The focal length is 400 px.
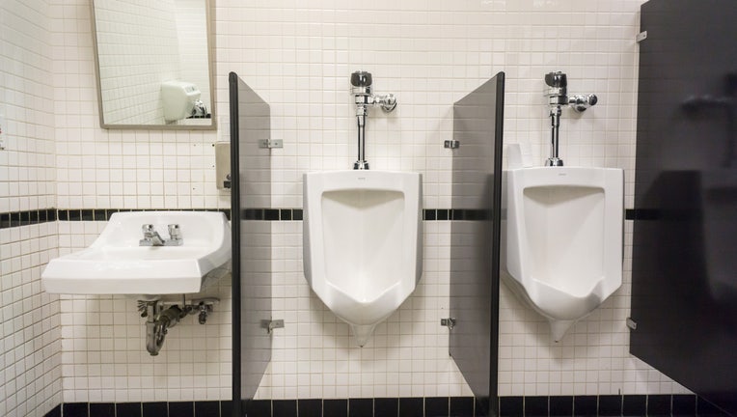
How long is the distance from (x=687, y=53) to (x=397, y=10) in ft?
3.66

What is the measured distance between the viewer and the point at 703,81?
1424 millimetres

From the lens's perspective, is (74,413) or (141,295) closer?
(141,295)

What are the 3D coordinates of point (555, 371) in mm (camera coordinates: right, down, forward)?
(839, 730, 1787)

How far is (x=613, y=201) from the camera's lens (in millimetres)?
1555

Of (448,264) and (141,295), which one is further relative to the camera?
(448,264)

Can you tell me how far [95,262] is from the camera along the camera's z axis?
1.26 m

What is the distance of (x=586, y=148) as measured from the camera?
1.75 m

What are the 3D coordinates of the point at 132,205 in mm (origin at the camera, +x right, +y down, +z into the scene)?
(-1006, -14, 1696)

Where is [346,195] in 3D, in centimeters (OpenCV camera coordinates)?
(-9, -5, 161)

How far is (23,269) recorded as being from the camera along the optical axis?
1.51 m

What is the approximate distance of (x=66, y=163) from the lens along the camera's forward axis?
168 centimetres

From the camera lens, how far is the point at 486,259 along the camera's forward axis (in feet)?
4.22

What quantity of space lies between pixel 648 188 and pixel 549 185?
1.67ft

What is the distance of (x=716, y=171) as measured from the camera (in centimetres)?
137

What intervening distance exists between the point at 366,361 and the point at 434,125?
1073mm

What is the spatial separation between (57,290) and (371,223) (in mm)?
1069

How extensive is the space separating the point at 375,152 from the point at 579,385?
139 cm

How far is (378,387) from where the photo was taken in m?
1.77

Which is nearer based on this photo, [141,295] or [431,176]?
[141,295]

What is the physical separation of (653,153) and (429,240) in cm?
99
